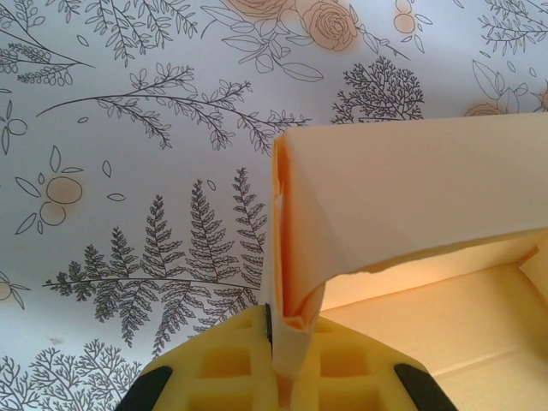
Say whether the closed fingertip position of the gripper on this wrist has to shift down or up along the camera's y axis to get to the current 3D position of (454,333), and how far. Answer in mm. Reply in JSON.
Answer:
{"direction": "down", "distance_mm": 21}

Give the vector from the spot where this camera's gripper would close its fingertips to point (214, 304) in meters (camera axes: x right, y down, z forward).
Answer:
(-0.029, 0.008, 0.049)

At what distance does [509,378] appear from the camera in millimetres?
136

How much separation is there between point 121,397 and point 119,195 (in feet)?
0.27

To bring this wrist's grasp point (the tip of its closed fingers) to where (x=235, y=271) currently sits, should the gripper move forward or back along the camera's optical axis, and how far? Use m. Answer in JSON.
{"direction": "forward", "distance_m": 0.052}

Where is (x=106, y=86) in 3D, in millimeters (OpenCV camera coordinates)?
(-72, -50, 139)

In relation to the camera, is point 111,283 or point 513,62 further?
point 513,62

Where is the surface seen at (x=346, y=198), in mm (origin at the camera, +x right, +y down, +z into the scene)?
(12, -1, 60)

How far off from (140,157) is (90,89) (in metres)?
0.04

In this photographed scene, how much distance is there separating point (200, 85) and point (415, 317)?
13.9 cm

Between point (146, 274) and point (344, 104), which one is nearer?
point (146, 274)

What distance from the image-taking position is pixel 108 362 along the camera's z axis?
5.17 inches

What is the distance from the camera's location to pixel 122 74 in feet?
0.46

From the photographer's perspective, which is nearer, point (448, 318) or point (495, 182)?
point (495, 182)

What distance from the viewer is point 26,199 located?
0.423ft

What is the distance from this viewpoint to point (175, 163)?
0.14m

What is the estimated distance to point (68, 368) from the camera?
0.13 meters

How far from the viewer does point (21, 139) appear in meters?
0.13

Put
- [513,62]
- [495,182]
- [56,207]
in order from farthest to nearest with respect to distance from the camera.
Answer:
[513,62] > [56,207] > [495,182]

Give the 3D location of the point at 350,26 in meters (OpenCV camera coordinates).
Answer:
(0.038, -0.091, 0.169)

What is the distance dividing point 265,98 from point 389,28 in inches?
3.15

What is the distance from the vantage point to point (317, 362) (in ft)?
0.22

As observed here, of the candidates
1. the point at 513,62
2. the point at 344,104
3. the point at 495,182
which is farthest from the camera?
the point at 513,62

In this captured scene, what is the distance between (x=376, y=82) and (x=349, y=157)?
12.1 cm

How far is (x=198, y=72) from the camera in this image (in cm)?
14.9

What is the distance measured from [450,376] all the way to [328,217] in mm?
119

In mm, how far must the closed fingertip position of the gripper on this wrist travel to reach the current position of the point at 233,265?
57
